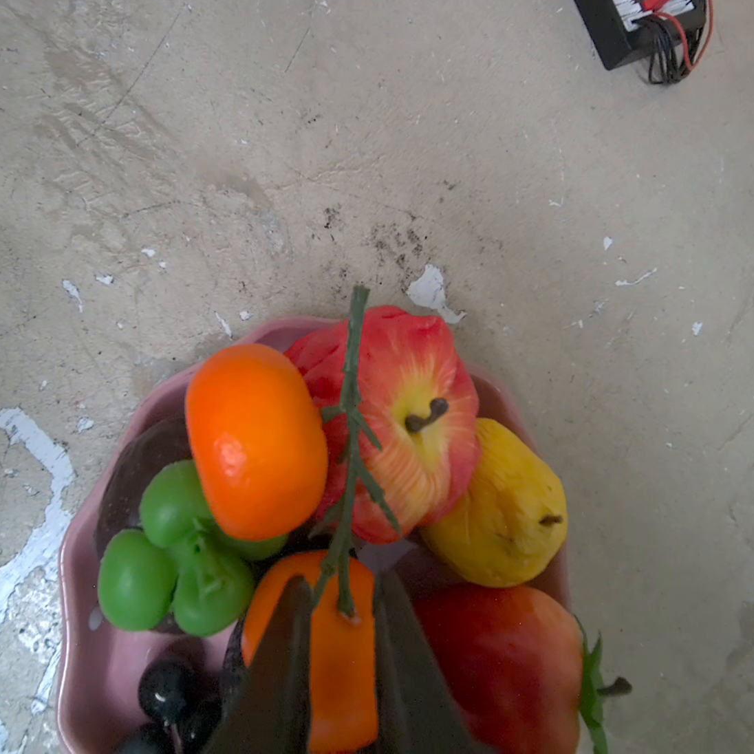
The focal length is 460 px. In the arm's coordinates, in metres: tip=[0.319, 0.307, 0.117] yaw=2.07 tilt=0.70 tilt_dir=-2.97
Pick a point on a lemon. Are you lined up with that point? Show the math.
Lemon: at (501, 507)
Going straight down, the gripper lands at: (322, 583)
Gap right in the image: about 0.066 m
Gap up in the image: about 0.011 m
Image right, in the arm's axes = (cos(yaw), sin(yaw)) = (cos(2.07), sin(2.07)) = (-0.479, 0.878)
Image up, in the arm's axes = (-sin(yaw), cos(yaw)) = (-0.878, -0.479)
Move = gap right * image right + gap up * image up = 0.066 * (-0.479, 0.878) + 0.011 * (-0.878, -0.479) = (-0.041, 0.053) m
Goal = tip + move = (0.319, 0.307) + (-0.041, 0.053) = (0.278, 0.360) m
Length of the move = sqrt((-0.041)^2 + 0.053^2) = 0.067 m
Lined up (within 0.02 m)? 0.067 >= 0.02, so no
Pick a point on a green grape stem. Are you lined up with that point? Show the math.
Green grape stem: at (356, 427)
Going straight down, the gripper lands at: (322, 583)
Gap right in the image: about 0.009 m
Gap up in the image: about 0.034 m
Image right, in the arm's axes = (cos(yaw), sin(yaw)) = (cos(2.07), sin(2.07)) = (-0.479, 0.878)
Image up, in the arm's axes = (-sin(yaw), cos(yaw)) = (-0.878, -0.479)
Move = gap right * image right + gap up * image up = 0.009 * (-0.479, 0.878) + 0.034 * (-0.878, -0.479) = (-0.034, -0.008) m
Goal = tip + move = (0.319, 0.307) + (-0.034, -0.008) = (0.285, 0.299) m
Length of the move = sqrt((-0.034)^2 + (-0.008)^2) = 0.035 m
Lined up (within 0.02 m)? 0.035 >= 0.02, so no
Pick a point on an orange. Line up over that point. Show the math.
Orange: at (340, 664)
Going straight down, the gripper lands at: (322, 583)
Gap right in the image: about 0.003 m
Gap up in the image: about -0.015 m
Image right, in the arm's axes = (cos(yaw), sin(yaw)) = (cos(2.07), sin(2.07)) = (-0.479, 0.878)
Image up, in the arm's axes = (-sin(yaw), cos(yaw)) = (-0.878, -0.479)
Move = gap right * image right + gap up * image up = 0.003 * (-0.479, 0.878) + (-0.015) * (-0.878, -0.479) = (0.012, 0.010) m
Goal = tip + move = (0.319, 0.307) + (0.012, 0.010) = (0.331, 0.317) m
Length of the move = sqrt(0.012^2 + 0.010^2) = 0.016 m
Lined up already (within 0.02 m)? 0.016 < 0.02, so yes
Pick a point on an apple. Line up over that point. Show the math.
Apple: at (422, 429)
Going straight down, the gripper lands at: (322, 583)
Gap right in the image: about 0.031 m
Gap up in the image: about 0.033 m
Image right, in the arm's axes = (cos(yaw), sin(yaw)) = (cos(2.07), sin(2.07)) = (-0.479, 0.878)
Image up, in the arm's axes = (-sin(yaw), cos(yaw)) = (-0.878, -0.479)
Move = gap right * image right + gap up * image up = 0.031 * (-0.479, 0.878) + 0.033 * (-0.878, -0.479) = (-0.044, 0.011) m
Goal = tip + move = (0.319, 0.307) + (-0.044, 0.011) = (0.275, 0.318) m
Length of the move = sqrt((-0.044)^2 + 0.011^2) = 0.045 m
Lined up already (within 0.02 m)? 0.045 >= 0.02, so no
